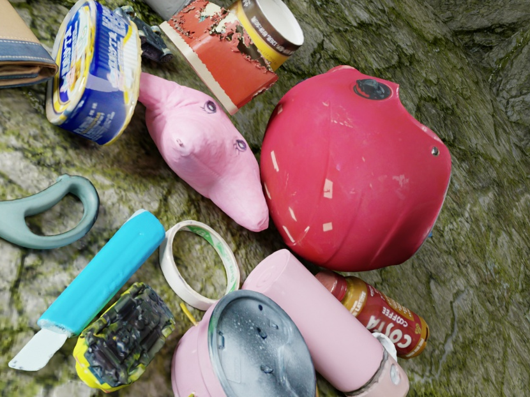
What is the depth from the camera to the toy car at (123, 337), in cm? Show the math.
Edge pixels: (82, 381), (164, 303)
Physical size across the line of sight ≈ 8.1 cm
Size in pixels = √((164 - 82)² + (381 - 303)²) = 113 px
Focal length ≈ 590 px
Depth = focal length · physical size / size in pixels = 590 · 8.1 / 113 = 42.3 cm
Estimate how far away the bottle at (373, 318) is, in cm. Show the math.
Edge pixels: (325, 270), (420, 353)
Physical size across the line of sight ≈ 14.9 cm
Size in pixels = √((420 - 325)² + (353 - 270)²) = 126 px
Depth = focal length · physical size / size in pixels = 590 · 14.9 / 126 = 69.8 cm
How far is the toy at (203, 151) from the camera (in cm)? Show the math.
Edge pixels: (143, 72), (258, 231)
Physical size across the line of sight ≈ 19.4 cm
Size in pixels = √((258 - 143)² + (231 - 72)²) = 196 px
Depth = focal length · physical size / size in pixels = 590 · 19.4 / 196 = 58.4 cm
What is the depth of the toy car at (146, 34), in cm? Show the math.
Edge pixels: (127, 6), (164, 62)
Physical size across the line of sight ≈ 7.4 cm
Size in pixels = √((164 - 127)² + (62 - 6)²) = 67 px
Depth = focal length · physical size / size in pixels = 590 · 7.4 / 67 = 65.2 cm
